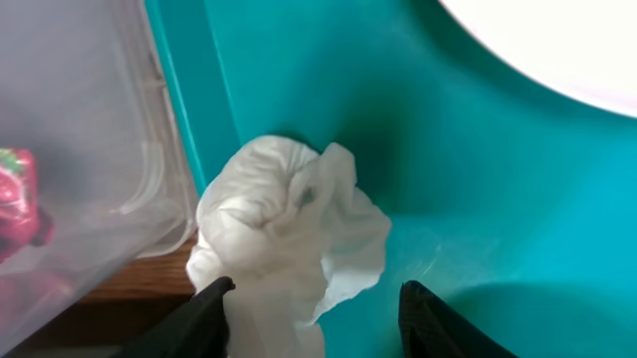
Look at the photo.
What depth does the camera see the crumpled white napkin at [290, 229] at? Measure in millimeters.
~105 mm.

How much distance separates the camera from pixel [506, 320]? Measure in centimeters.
~12.3 cm.

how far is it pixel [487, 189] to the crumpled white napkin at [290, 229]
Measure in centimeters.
~7.0 cm.

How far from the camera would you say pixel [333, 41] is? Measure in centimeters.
~11.3 cm.

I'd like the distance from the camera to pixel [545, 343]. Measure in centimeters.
~12.1 cm.

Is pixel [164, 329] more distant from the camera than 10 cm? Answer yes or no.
No.

